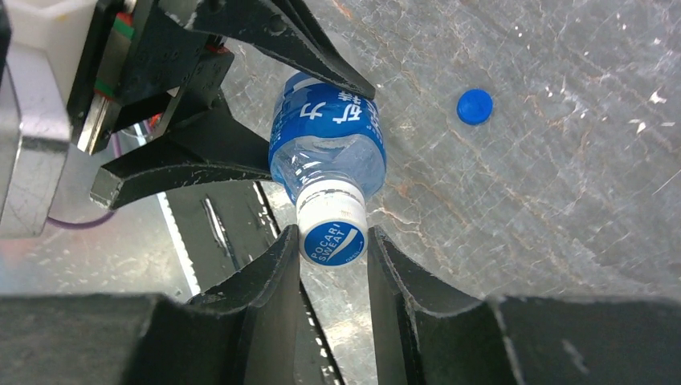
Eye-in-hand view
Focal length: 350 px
If the white cap at (329, 206) and the solid blue cap at (474, 107) swapped places, would the white cap at (329, 206) look smaller to the camera afterward?
Answer:
Yes.
Does a push to the left in the image carry the solid blue cap at (474, 107) toward or away from the white cap at (329, 206)?
Answer:
Toward.
In image terms, which way, left or right, should the gripper shift to go from the solid blue cap at (474, 107) over to the bottle at (327, 150)?
Answer:
Left.
If each were laid down on its own shelf, which would need the longer shelf, the solid blue cap at (474, 107) or the bottle at (327, 150)?
Answer:
The bottle.
